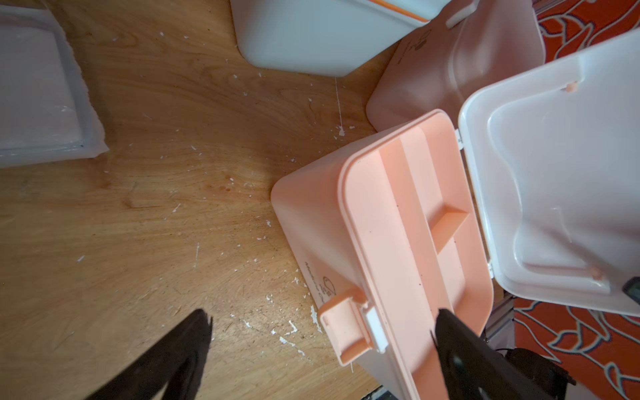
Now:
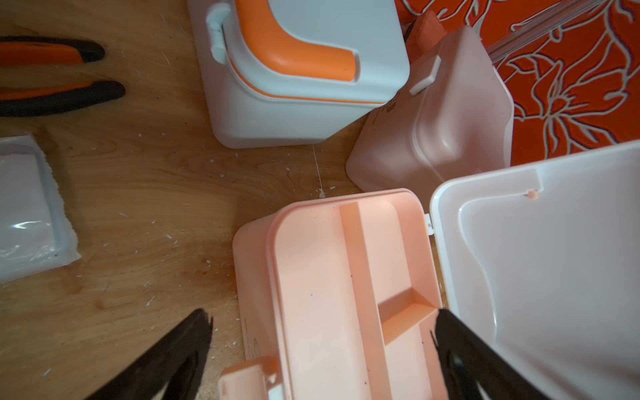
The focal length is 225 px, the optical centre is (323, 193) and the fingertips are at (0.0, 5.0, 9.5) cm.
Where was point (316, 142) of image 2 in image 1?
[340, 75]
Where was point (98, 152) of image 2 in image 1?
[119, 44]
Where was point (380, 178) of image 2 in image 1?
[409, 110]
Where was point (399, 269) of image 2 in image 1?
[433, 187]
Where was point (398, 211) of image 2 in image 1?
[427, 138]
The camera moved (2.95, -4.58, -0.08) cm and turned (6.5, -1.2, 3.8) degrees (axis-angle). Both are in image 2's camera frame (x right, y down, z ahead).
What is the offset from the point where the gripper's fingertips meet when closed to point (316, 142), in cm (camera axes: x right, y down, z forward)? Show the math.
Same point in image 1: (340, 75)
Lens distortion: small, but non-square pixels can throw off triangulation
Estimated depth ≈ 30.6 cm
Right of the camera ≈ -0.9 cm
Down from the camera ≈ -6.5 cm
Offset = (right, down, depth) − fingertips = (-0.9, -6.5, 30.6) − (0.0, 5.0, 9.5) = (-0.9, -11.5, 21.1) cm
Would the fingertips close on that exact spot? no
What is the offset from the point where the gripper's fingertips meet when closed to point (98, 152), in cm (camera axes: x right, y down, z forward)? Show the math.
Same point in image 1: (119, 44)
Lens distortion: small, but non-square pixels can throw off triangulation
Estimated depth ≈ 19.5 cm
Right of the camera ≈ -19.7 cm
Down from the camera ≈ -3.4 cm
Offset = (right, down, depth) − fingertips = (-19.7, -3.4, 19.5) − (0.0, 5.0, 9.5) = (-19.7, -8.4, 10.0) cm
Would the fingertips close on that exact spot? no
